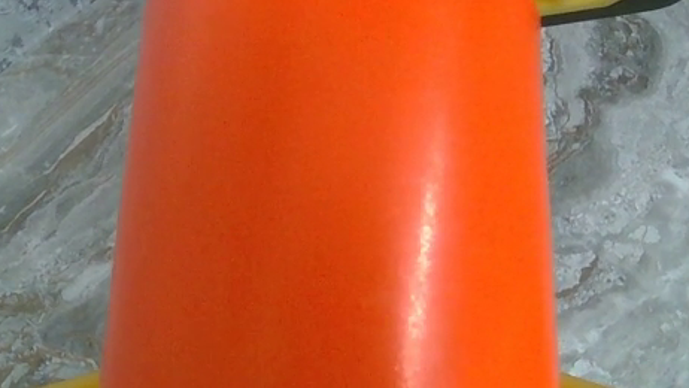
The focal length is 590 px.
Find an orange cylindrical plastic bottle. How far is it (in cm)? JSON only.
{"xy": [328, 358], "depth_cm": 5.0}
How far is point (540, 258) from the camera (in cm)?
6.2
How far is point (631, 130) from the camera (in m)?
0.369
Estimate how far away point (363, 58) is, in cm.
5.5
